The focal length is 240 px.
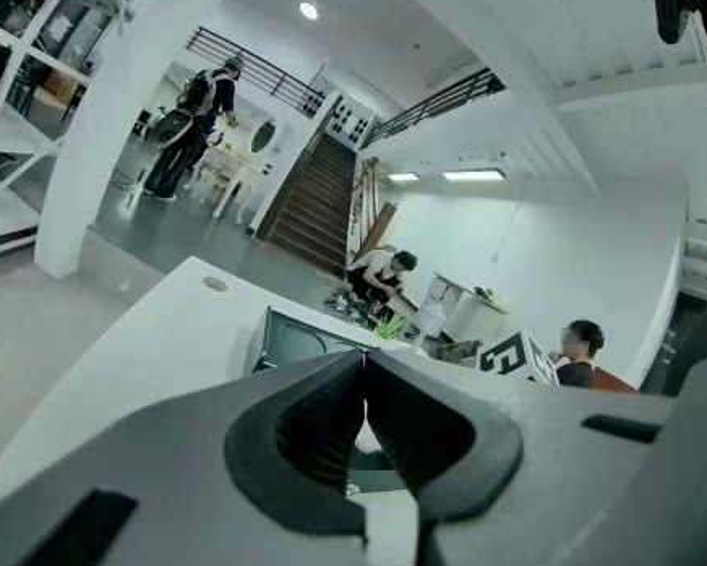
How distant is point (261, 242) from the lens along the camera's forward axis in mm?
2795

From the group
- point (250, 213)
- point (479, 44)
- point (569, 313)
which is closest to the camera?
point (479, 44)

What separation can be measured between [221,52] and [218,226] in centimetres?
555.8

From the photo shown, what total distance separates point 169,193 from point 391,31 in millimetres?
5635

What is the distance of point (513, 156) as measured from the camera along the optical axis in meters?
2.523

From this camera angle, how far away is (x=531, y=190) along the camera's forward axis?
101.69 inches

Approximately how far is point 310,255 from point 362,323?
55.60 inches

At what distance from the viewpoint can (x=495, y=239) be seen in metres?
2.940

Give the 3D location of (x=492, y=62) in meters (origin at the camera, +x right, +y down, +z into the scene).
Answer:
(1.032, -1.557, 1.177)

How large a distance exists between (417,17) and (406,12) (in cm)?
26.0

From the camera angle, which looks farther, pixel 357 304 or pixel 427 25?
pixel 427 25

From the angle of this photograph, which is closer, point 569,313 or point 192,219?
point 569,313

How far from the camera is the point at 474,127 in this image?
89.04 inches

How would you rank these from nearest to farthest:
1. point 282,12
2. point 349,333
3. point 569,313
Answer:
point 349,333 < point 569,313 < point 282,12

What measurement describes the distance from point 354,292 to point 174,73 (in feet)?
23.541

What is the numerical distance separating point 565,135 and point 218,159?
12.532 feet

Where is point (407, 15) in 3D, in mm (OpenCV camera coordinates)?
(1103, -5258, 3029)

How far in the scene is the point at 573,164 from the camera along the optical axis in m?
1.928

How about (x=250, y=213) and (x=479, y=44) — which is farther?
(x=250, y=213)

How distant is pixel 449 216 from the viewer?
12.476 feet

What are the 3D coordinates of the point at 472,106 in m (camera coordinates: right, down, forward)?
(1.444, -2.050, 2.243)

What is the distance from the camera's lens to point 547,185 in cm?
238.1

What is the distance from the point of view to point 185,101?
1.671 m
